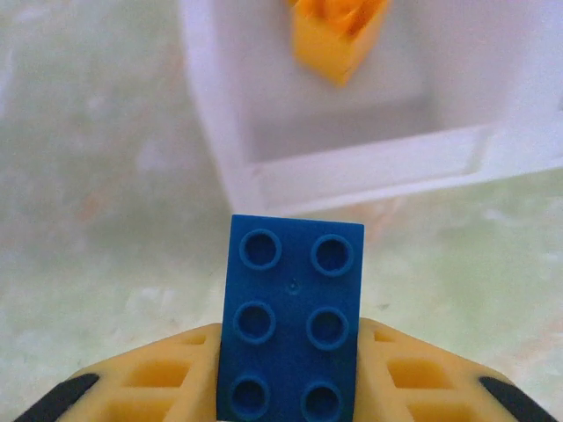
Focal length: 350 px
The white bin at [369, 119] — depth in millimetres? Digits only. 184
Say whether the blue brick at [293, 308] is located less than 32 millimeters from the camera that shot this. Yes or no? No
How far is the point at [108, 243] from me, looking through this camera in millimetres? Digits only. 183
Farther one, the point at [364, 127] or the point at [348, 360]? point at [364, 127]
